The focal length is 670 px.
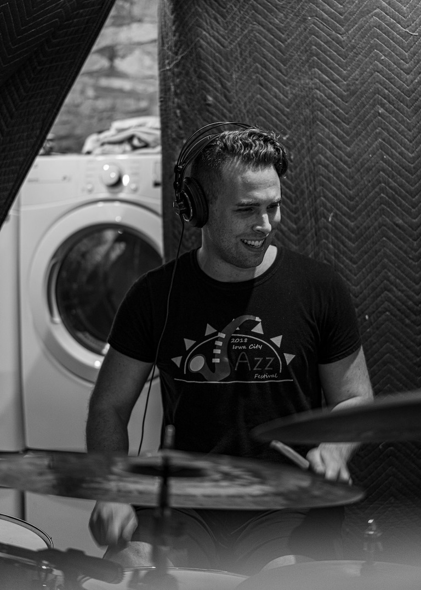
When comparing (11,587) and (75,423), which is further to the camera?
(75,423)

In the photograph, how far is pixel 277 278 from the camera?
132 centimetres

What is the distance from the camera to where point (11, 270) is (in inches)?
84.2

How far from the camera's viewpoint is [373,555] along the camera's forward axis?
0.71 meters

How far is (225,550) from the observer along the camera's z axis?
3.71 feet

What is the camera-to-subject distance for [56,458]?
60 centimetres

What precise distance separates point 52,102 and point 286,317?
647mm

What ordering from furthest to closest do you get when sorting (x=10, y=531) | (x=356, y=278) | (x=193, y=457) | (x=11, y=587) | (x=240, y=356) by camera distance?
(x=356, y=278)
(x=240, y=356)
(x=10, y=531)
(x=11, y=587)
(x=193, y=457)

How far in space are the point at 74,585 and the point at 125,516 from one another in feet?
1.21

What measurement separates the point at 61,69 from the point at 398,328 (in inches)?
35.9

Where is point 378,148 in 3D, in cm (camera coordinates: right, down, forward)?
(38, -33, 150)

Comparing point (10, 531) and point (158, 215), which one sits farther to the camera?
point (158, 215)

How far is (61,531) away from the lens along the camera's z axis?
202 centimetres

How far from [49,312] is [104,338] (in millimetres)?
190

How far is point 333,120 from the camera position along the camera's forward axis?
1515 millimetres

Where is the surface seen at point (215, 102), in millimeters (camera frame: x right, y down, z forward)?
(11, -445, 1545)

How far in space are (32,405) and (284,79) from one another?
4.18 ft

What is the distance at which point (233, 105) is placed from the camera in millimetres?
1545

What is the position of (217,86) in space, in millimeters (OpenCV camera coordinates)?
(17, -481, 1544)

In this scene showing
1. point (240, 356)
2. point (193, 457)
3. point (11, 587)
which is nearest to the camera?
point (193, 457)

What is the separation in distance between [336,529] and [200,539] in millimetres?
254

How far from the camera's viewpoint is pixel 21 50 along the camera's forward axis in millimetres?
1311

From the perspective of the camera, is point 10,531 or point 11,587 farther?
point 10,531
